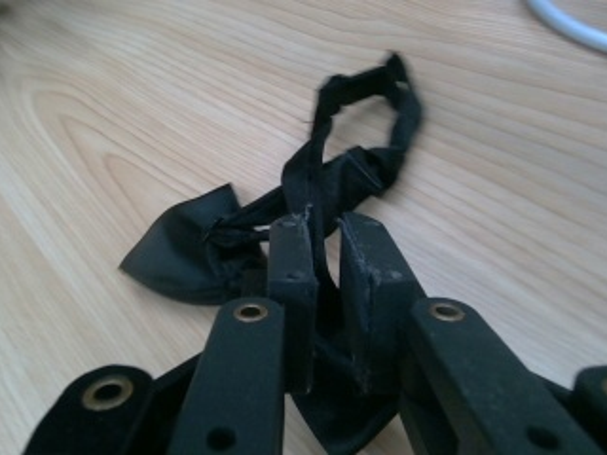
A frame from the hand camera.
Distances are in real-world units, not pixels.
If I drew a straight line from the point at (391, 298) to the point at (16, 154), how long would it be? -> 21 centimetres
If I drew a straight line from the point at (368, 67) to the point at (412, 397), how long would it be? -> 14 centimetres
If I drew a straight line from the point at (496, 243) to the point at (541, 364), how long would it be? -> 4 centimetres
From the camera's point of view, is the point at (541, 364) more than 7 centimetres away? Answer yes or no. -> Yes
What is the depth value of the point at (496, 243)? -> 12 centimetres
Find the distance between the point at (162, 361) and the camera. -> 13 centimetres
